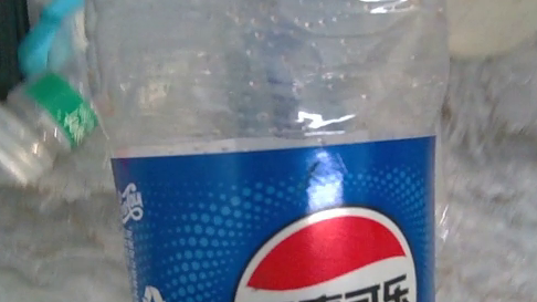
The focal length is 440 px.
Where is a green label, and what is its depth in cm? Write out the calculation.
Pixel: (50, 91)
Edge pixels: (52, 116), (79, 94)
Size in pixels = sqrt((79 - 52)**2 + (116 - 94)**2) = 35 px
Physical size ~ 1.7 cm
Depth = focal length * physical size / size in pixels = 440 * 1.7 / 35 = 21.4 cm
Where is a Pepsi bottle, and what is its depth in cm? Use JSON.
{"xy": [295, 256], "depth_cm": 5.4}
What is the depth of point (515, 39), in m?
0.352
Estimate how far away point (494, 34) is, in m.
0.337
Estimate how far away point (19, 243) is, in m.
0.230
